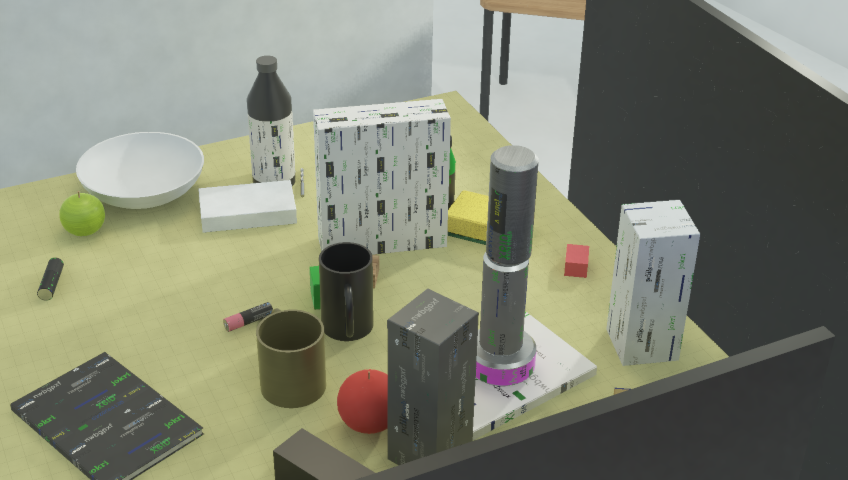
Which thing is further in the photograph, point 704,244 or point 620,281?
point 704,244

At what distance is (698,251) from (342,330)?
732 mm

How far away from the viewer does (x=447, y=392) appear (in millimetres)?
1356

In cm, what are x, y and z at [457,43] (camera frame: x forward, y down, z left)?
(433.1, -67.2, -11.5)

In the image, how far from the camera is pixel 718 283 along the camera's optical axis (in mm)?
2051

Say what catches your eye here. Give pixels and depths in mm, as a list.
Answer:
- battery [50, 279]: 1690 mm
- mug [346, 291]: 1558 mm

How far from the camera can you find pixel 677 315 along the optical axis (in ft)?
5.111

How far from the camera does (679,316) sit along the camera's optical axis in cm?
155.9

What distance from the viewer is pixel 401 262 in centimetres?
176.7

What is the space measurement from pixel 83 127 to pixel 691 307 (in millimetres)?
1050

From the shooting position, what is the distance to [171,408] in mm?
1502

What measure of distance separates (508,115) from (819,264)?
2.180m

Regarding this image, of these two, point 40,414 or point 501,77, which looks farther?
point 501,77

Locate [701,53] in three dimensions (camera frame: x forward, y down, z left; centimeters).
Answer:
(194.5, -28.6, -42.6)

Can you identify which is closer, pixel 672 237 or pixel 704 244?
pixel 672 237

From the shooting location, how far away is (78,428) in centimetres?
147.2

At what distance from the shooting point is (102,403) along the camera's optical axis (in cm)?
150.7

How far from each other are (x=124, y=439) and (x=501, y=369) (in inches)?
17.63
